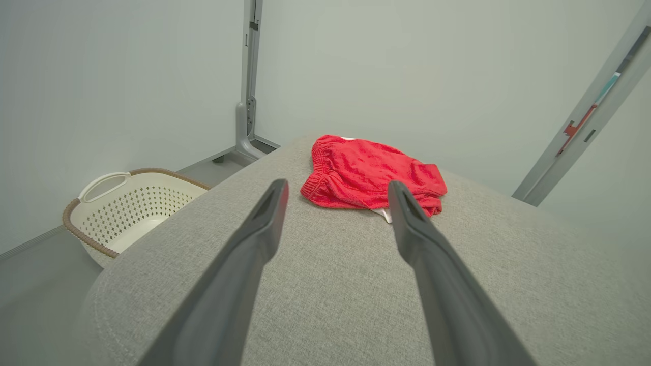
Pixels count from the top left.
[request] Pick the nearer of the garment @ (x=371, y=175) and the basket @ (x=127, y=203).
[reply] The garment.
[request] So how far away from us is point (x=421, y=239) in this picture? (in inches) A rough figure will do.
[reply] Roughly 3 in.
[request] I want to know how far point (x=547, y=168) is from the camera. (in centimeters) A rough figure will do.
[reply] Roughly 67 cm.
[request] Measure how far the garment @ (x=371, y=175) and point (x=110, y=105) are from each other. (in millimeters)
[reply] Roughly 587 mm.
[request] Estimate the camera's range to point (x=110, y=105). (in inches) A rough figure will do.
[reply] Roughly 21 in.
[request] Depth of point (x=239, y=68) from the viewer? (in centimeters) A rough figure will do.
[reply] Roughly 82 cm.
